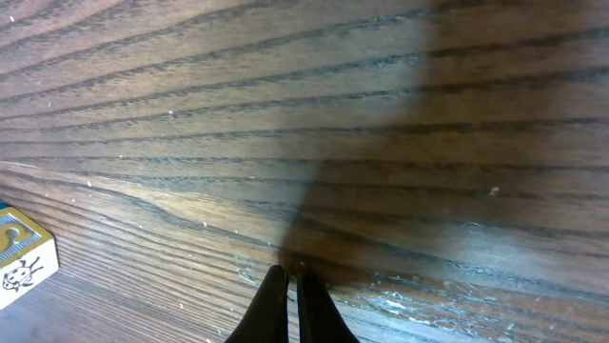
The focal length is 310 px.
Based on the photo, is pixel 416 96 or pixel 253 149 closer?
pixel 416 96

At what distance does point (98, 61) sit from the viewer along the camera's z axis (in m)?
0.089

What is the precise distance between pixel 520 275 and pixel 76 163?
14.6 cm

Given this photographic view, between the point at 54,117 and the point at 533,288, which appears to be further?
the point at 54,117

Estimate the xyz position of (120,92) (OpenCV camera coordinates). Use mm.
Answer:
(-54, -23, 91)

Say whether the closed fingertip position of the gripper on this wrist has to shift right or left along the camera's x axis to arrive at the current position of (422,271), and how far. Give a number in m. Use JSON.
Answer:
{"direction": "right", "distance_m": 0.031}

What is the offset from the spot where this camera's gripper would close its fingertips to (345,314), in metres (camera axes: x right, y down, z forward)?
(0.014, 0.011, 0.003)

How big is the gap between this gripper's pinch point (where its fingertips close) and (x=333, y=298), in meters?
0.012

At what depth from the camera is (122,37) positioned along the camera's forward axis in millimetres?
81

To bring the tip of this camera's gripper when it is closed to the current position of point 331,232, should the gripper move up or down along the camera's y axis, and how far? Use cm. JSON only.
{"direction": "up", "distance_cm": 1.8}

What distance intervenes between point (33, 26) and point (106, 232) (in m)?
0.082

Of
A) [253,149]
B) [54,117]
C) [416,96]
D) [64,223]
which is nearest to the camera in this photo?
[416,96]

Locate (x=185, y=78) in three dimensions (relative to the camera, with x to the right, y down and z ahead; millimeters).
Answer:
(-30, -24, 80)

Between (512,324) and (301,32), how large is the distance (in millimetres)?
86

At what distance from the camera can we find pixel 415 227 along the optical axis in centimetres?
7.4

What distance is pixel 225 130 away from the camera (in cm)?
8.2

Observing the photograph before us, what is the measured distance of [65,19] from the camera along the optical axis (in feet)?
0.283

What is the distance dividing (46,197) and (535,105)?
182 millimetres

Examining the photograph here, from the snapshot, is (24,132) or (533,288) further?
(24,132)

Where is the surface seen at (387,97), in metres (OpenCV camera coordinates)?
(0.017, -0.015, 0.063)

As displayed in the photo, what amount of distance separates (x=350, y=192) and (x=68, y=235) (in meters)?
0.149

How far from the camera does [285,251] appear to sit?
95 millimetres

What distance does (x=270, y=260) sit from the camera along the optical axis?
0.327 ft

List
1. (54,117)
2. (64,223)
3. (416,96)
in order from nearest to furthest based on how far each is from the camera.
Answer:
(416,96) → (54,117) → (64,223)

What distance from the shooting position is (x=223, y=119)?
0.266ft

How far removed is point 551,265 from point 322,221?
2.04 inches

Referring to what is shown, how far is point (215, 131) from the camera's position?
84mm
